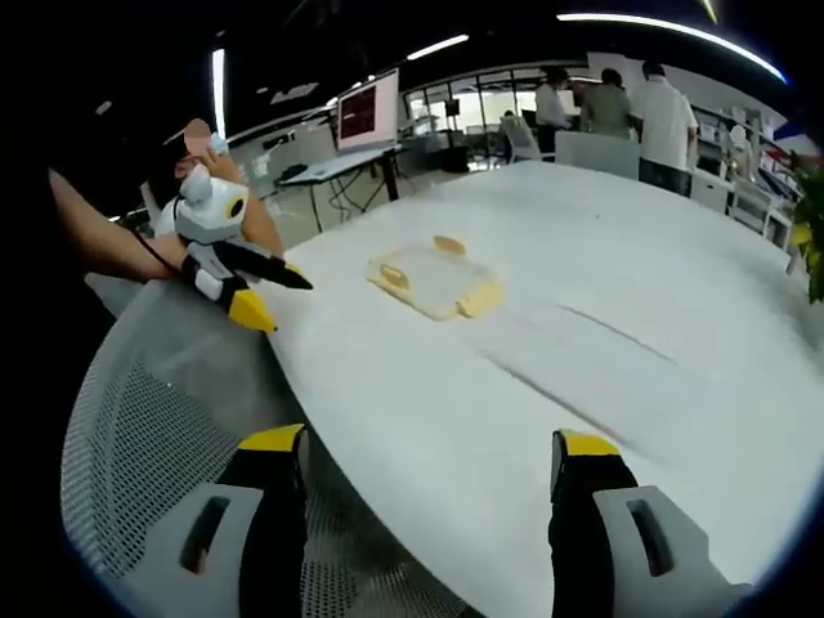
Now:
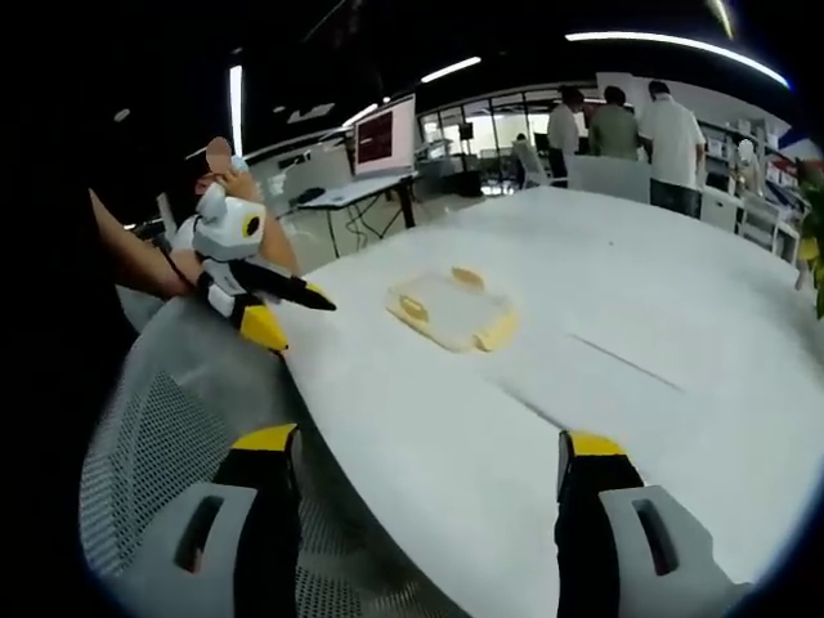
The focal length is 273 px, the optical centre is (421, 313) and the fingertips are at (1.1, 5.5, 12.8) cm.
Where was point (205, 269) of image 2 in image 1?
[190, 253]
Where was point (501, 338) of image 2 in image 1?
[484, 305]
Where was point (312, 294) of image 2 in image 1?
[290, 273]
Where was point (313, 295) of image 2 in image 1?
[292, 275]
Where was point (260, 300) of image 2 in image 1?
[245, 282]
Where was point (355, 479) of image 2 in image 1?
[340, 459]
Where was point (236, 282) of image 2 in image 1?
[222, 265]
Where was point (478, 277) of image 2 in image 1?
[461, 246]
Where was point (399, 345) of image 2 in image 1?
[381, 316]
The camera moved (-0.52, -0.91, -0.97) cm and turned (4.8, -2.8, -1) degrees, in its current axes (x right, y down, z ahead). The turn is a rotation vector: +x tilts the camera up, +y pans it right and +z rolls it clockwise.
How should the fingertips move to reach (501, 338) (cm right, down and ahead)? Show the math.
Match in image 1: (484, 305)
Lens distortion: small
Without the rotation = (484, 305) rotated by (-4.8, 2.8, 1) degrees = (498, 329)
Parallax in y = 329 - 338 = -9 px, too small to triangulate
Depth by eye ~ 30.0 cm
Right of the camera ~ 9.0 cm
Down from the camera ~ 2.8 cm
Offset = (right, down, depth) - fingertips = (9.0, 2.8, 30.0) - (1.1, 5.5, 12.8) = (7.9, -2.7, 17.2) cm
Between the fingers? no
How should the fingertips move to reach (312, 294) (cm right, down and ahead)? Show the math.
Match in image 1: (290, 273)
Lens distortion: small
Without the rotation = (290, 273) rotated by (-4.8, 2.8, 1) degrees = (308, 295)
Parallax in x = 308 - 312 = -4 px, too small to triangulate
Depth by eye ~ 31.1 cm
Right of the camera ~ -13.2 cm
Down from the camera ~ -2.4 cm
Offset = (right, down, depth) - fingertips = (-13.2, -2.4, 31.1) - (1.1, 5.5, 12.8) = (-14.3, -7.9, 18.3) cm
Between the fingers? no
